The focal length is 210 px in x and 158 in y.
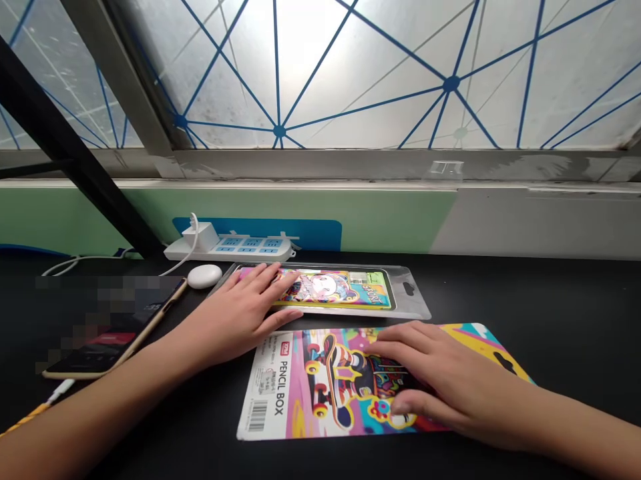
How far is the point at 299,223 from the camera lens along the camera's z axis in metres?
0.423

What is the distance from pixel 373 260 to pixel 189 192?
0.398m

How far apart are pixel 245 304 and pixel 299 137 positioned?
36.2 cm

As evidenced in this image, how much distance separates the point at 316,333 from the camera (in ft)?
0.877

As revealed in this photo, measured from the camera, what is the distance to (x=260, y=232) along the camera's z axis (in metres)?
0.440

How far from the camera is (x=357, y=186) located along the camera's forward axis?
0.369 meters

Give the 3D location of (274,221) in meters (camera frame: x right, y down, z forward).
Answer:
(-0.093, -0.048, 0.423)

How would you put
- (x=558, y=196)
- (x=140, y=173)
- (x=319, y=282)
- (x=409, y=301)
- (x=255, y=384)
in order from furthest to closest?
(x=140, y=173)
(x=558, y=196)
(x=319, y=282)
(x=409, y=301)
(x=255, y=384)

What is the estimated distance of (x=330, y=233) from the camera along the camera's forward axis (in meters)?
0.430

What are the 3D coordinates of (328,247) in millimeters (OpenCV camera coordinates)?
(18, 20, 452)

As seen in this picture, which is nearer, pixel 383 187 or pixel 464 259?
pixel 383 187

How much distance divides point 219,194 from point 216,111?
17.6 cm

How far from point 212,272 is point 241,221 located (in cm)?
14.5

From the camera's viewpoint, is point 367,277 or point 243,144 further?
point 243,144

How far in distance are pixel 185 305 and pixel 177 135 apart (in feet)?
1.278

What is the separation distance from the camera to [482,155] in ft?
1.219

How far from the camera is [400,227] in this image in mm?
398

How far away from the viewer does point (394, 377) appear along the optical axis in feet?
0.731

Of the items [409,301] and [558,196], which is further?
[558,196]

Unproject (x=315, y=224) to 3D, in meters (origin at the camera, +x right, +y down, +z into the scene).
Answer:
(-0.011, -0.043, 0.422)

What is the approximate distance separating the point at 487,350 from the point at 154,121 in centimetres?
64.8

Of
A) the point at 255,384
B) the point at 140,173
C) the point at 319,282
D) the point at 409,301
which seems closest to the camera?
the point at 255,384

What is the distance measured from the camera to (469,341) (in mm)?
260
